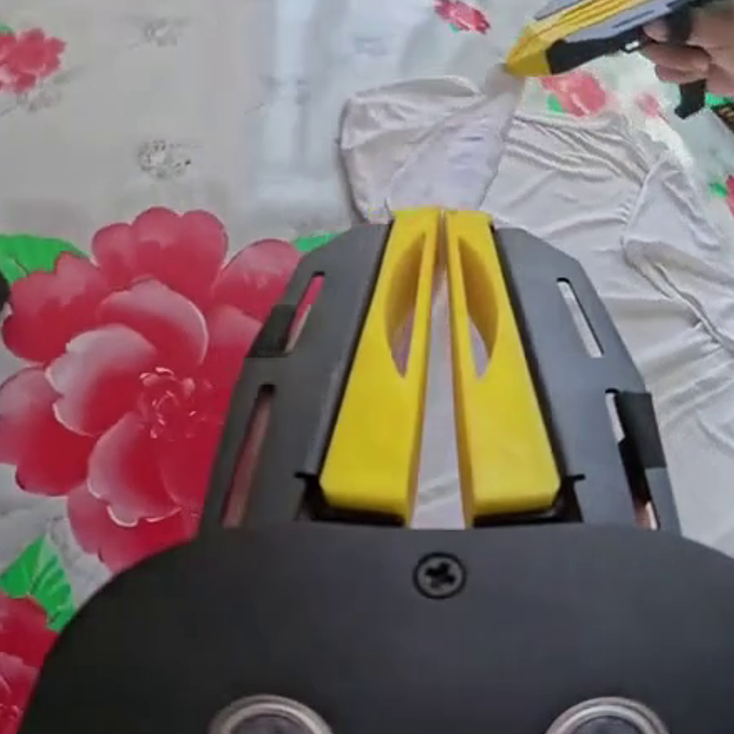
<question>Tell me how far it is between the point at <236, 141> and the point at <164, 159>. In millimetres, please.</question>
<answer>49 mm.</answer>
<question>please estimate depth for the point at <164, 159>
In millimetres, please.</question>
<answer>256 mm.</answer>
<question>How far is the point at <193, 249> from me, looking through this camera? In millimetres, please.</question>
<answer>247 mm.</answer>
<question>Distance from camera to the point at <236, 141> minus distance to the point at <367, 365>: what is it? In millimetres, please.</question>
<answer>191 mm.</answer>
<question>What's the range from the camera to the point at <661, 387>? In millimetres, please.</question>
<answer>314 mm.</answer>
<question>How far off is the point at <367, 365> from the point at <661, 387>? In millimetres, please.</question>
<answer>317 mm.</answer>
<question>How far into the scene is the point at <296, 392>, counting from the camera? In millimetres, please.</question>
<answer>82 mm.</answer>
